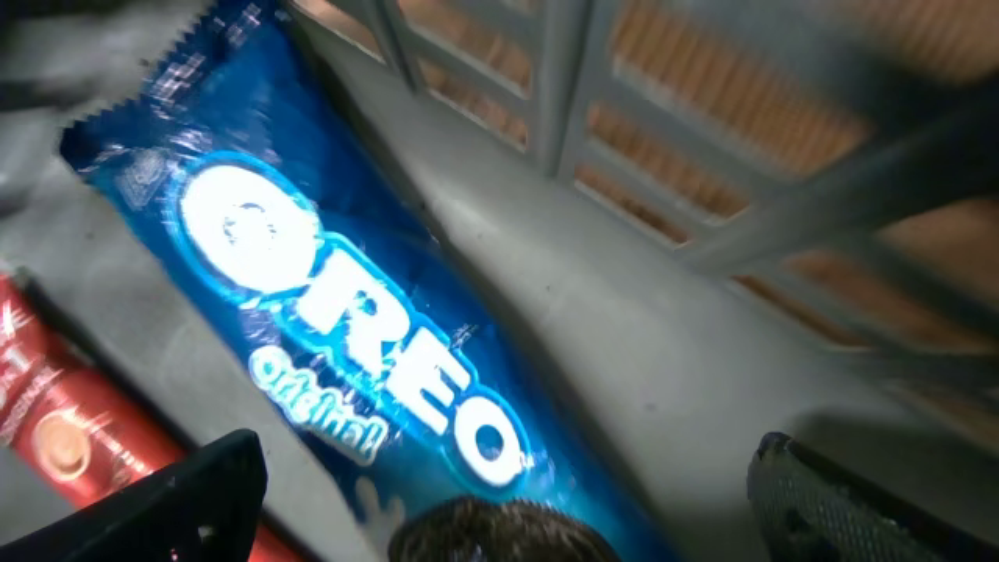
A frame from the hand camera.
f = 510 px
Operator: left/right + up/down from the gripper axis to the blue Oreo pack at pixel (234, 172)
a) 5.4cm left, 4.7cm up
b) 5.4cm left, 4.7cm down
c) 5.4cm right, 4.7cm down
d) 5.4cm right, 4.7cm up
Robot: a
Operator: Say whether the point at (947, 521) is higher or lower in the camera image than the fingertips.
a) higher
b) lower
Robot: b
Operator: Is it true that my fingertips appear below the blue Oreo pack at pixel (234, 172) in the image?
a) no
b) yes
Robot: b
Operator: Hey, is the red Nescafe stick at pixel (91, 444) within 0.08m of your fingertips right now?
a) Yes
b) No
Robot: b
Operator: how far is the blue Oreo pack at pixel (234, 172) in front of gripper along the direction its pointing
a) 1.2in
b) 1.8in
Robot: a
